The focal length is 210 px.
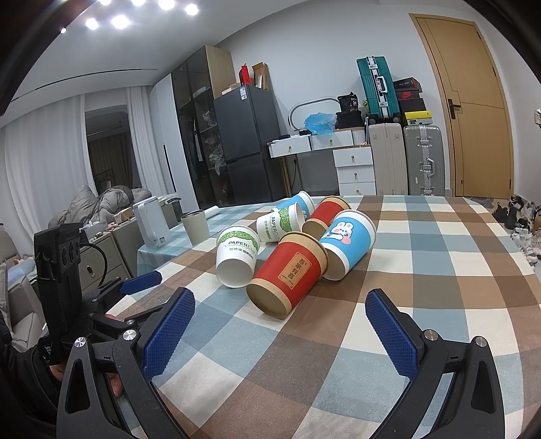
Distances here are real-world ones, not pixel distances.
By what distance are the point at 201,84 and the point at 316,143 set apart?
239.4cm

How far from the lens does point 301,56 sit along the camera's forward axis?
2.171m

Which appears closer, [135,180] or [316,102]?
[316,102]

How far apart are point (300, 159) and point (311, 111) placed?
71.3cm

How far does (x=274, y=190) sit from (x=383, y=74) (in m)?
1.965

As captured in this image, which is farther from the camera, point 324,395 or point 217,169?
point 217,169

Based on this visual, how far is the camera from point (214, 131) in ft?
9.533

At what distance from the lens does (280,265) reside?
228mm

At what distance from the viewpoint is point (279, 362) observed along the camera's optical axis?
6.89 inches

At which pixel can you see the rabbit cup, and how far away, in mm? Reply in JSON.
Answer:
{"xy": [348, 244], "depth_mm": 269}

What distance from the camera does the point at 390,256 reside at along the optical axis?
0.306m

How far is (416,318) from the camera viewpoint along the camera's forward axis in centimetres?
17.8

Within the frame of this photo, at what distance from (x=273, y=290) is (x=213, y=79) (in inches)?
138.84

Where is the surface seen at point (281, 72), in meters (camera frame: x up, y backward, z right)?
(2.390, -2.421, 0.052)

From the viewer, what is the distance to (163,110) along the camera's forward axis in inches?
129.50

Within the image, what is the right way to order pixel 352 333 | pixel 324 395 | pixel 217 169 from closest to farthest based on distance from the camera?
1. pixel 324 395
2. pixel 352 333
3. pixel 217 169

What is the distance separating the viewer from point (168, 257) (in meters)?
0.782

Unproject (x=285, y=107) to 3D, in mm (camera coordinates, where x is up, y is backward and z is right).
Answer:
(1825, -2640, 105)
